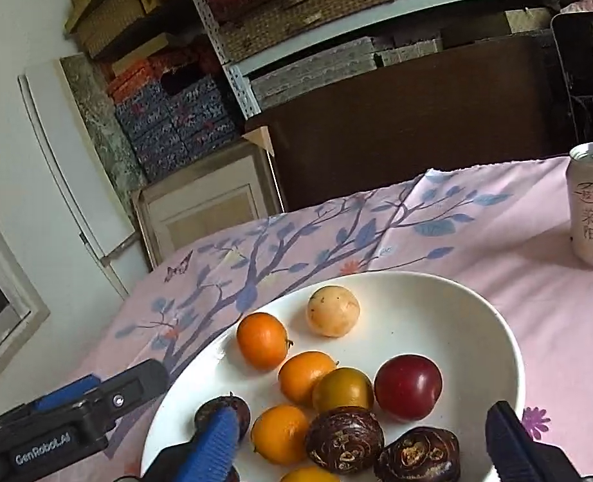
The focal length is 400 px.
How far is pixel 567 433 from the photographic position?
15.4 centimetres

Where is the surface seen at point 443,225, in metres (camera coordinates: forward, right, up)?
(0.394, 0.151, 0.019)

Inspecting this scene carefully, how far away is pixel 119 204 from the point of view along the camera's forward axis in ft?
4.935

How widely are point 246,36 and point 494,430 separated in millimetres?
1228

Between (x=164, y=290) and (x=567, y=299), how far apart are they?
1.787 feet

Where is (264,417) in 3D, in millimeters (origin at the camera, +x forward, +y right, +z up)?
(217, -21, -102)

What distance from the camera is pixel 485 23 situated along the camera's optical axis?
0.895 m

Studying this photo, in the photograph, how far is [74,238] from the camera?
1.325m

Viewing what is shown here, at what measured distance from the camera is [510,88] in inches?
33.99

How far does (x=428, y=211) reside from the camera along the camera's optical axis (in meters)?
0.437

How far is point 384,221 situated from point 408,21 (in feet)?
2.927

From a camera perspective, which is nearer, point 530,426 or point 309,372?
point 530,426

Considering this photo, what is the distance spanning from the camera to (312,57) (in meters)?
1.105

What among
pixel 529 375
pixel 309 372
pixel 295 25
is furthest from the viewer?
pixel 295 25

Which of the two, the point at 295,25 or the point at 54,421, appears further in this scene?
the point at 295,25

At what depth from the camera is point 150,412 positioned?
341 millimetres

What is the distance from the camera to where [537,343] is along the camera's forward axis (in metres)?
0.216

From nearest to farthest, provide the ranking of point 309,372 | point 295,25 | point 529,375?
point 529,375
point 309,372
point 295,25

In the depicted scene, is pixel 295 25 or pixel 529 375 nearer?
pixel 529 375

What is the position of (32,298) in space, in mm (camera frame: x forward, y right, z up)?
(1174, -950, -155)

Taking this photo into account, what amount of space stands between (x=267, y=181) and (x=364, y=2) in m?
0.601

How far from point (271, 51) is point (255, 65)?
0.229 feet

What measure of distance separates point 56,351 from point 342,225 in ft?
3.911
